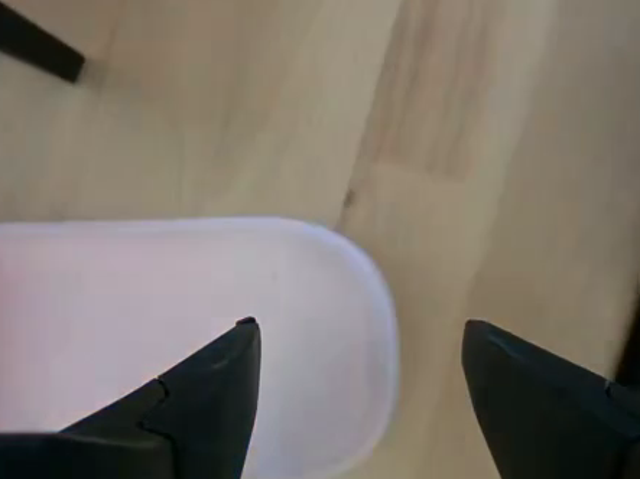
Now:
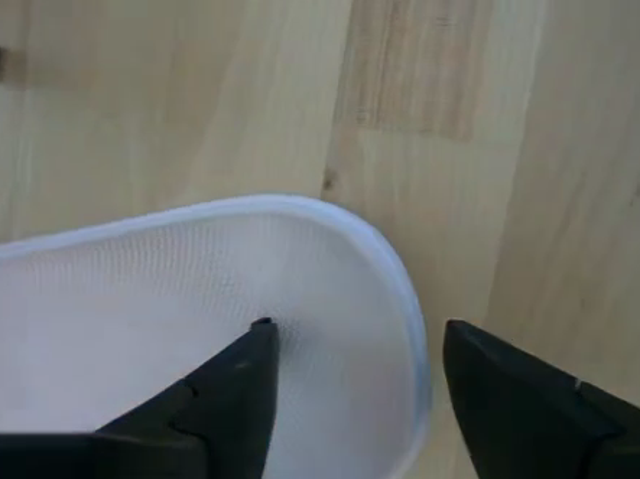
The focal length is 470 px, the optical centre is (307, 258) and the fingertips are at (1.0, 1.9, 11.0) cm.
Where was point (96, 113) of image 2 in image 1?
[158, 122]
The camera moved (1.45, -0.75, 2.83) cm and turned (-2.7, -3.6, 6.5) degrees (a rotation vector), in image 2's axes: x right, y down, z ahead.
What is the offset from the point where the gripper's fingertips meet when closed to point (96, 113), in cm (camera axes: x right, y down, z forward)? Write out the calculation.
Match in image 1: (158, 122)
Lens distortion: small
Without the rotation = (158, 122) rotated by (2.7, 3.6, -6.5) degrees = (173, 117)
Disparity in x = 173 - 96 = 77 px
Pixels from centre = 173 - 307 = -134 px
Depth = (focal length * move right - pixels from centre * move ahead) / disparity = (470 * 1.45 - (-134) * 2.83) / 77 = (681.5 - (-379.22)) / 77 = 1060.72 / 77 = 13.8 cm
Right of the camera = (x - centre x) * depth / focal length = (96 - 307) * 13.8 / 470 = -6.2 cm
Down from the camera = (y - centre y) * depth / focal length = (113 - 258) * 13.8 / 470 = -4.3 cm
Offset = (right, down, depth) - fingertips = (-6.2, -4.3, 13.8) - (1.0, 1.9, 11.0) = (-7.2, -6.2, 2.8) cm
Between the fingers? no
